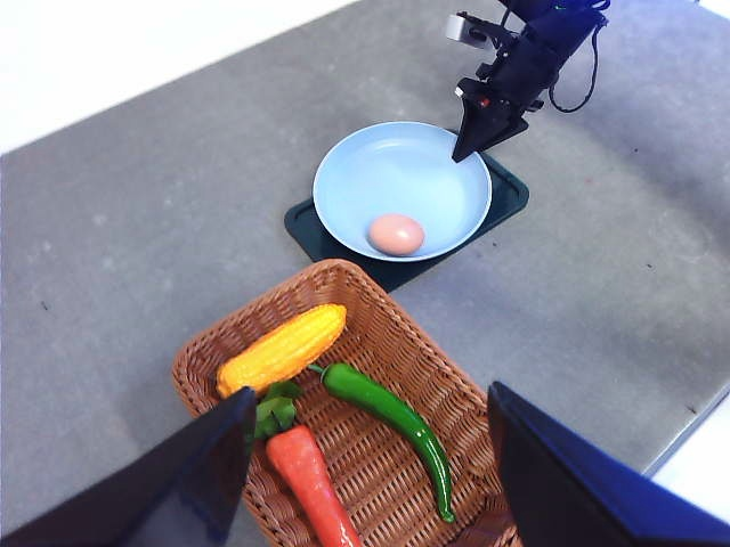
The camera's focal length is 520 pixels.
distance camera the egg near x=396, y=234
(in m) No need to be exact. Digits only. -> 0.57
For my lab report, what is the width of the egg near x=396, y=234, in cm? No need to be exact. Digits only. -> 6
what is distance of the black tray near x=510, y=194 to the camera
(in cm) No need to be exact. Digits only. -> 64
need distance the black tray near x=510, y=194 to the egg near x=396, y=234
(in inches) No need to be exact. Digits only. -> 7
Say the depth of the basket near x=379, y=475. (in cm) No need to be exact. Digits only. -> 44
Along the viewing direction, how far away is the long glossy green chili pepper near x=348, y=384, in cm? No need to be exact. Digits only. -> 46
